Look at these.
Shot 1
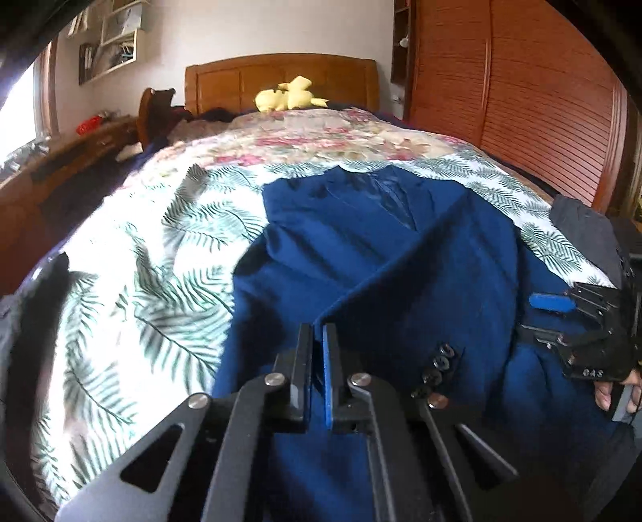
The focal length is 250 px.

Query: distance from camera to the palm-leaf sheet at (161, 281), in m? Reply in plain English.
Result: Roughly 0.250 metres.
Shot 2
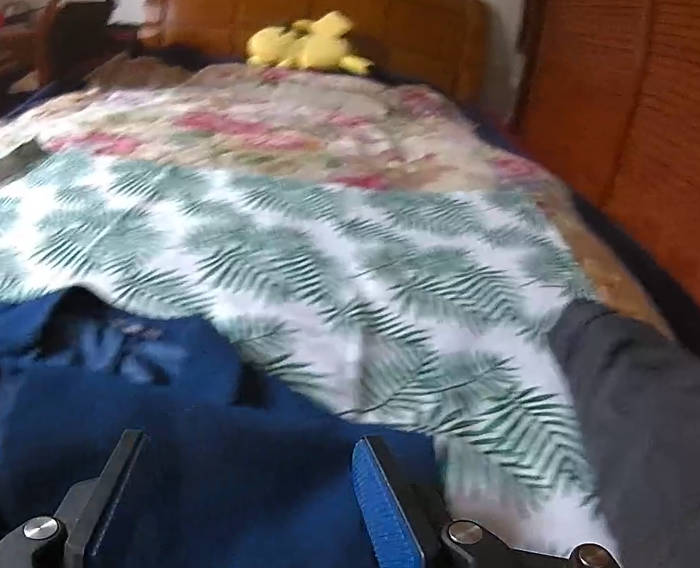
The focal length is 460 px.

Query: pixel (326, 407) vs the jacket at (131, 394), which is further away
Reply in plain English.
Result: That would be pixel (326, 407).
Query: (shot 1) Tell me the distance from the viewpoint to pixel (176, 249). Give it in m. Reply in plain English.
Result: Maybe 0.301 metres.
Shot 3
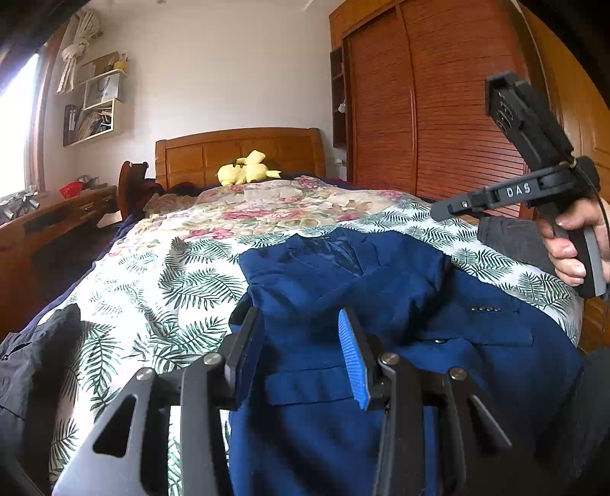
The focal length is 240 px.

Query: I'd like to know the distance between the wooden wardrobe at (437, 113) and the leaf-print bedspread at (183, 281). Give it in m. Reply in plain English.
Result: 1.309 metres
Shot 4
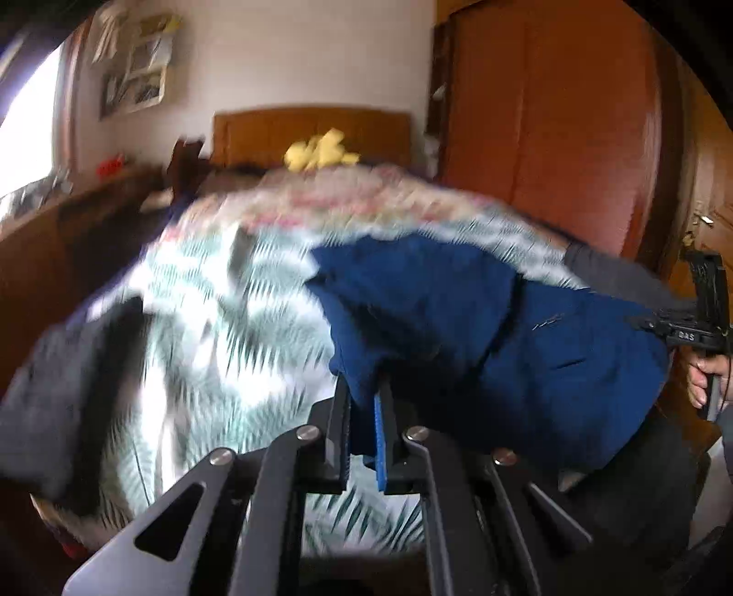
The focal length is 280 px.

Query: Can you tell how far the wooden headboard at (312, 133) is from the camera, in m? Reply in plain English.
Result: The camera is 1.683 metres from the wooden headboard at (312, 133).
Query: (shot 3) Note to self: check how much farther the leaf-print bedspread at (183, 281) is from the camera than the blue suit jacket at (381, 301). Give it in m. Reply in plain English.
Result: Around 0.117 metres, I think.
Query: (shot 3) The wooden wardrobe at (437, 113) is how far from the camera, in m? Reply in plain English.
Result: Depth: 0.899 metres.
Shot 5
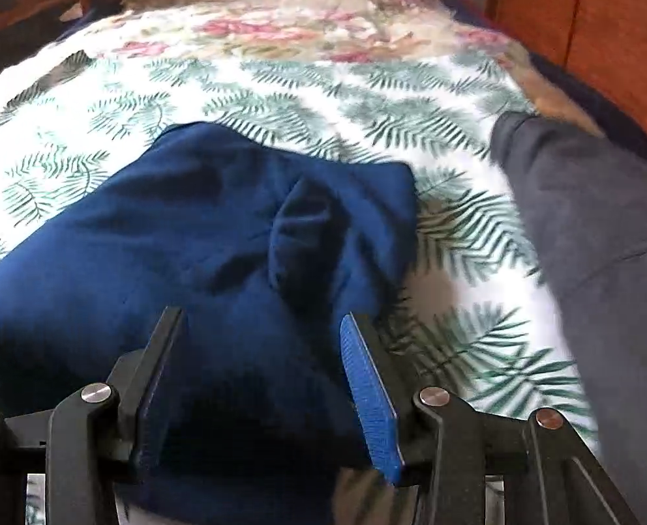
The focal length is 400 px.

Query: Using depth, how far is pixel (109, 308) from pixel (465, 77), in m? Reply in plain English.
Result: It's about 0.647 metres.
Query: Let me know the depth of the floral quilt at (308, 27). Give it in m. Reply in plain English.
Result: Looks like 0.992 metres.
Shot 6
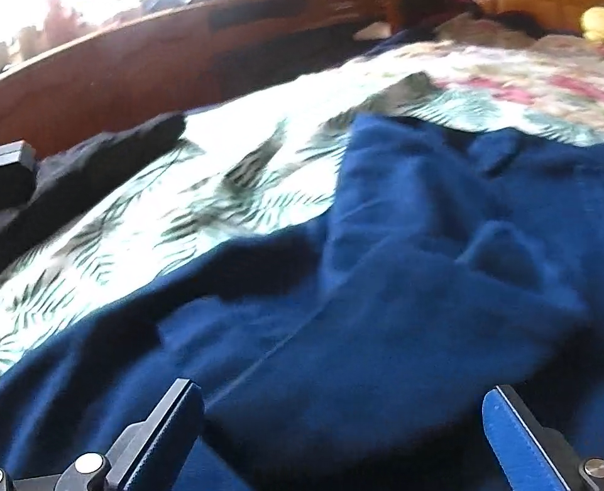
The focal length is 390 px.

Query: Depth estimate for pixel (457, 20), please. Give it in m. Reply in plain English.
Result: Its depth is about 1.229 metres.
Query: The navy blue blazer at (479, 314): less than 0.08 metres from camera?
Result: Nope
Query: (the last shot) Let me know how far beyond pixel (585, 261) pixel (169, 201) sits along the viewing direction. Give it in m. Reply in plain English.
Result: About 0.131 metres.
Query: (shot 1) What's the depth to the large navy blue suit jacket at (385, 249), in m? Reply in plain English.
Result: About 0.299 metres.
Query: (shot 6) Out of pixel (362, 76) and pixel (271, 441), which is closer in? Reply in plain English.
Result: It's pixel (271, 441).
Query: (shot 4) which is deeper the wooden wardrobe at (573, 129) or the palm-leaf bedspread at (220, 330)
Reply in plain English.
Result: That's the wooden wardrobe.
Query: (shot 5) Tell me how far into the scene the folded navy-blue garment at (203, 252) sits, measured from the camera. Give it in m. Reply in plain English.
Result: Close to 0.226 metres.
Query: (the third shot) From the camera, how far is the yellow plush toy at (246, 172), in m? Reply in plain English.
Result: About 1.648 metres.
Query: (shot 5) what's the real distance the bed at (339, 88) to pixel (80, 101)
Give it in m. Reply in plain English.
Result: My estimate is 0.447 metres.
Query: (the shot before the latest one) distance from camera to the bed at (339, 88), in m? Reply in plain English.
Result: I'd estimate 0.609 metres.
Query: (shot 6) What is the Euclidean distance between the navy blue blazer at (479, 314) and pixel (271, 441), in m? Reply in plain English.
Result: Around 0.102 metres, point to point.
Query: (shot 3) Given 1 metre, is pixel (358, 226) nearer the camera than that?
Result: Yep
